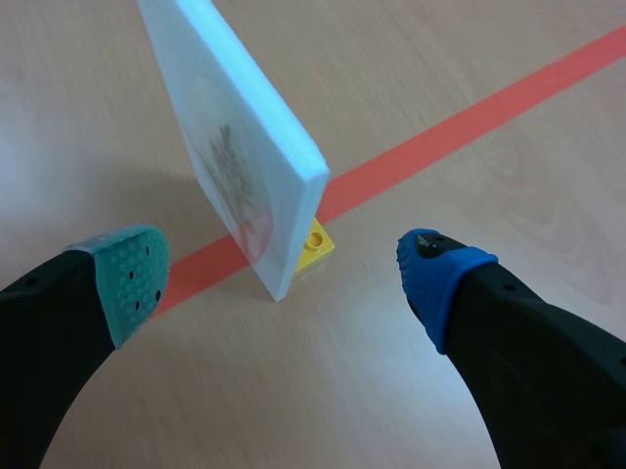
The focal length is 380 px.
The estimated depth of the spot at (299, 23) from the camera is 24.5cm.
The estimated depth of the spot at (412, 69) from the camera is 24.2cm.
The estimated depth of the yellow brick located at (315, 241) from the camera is 19.7cm.
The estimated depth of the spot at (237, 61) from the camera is 6.8cm.
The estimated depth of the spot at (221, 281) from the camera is 19.4cm.
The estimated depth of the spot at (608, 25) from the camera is 26.8cm.
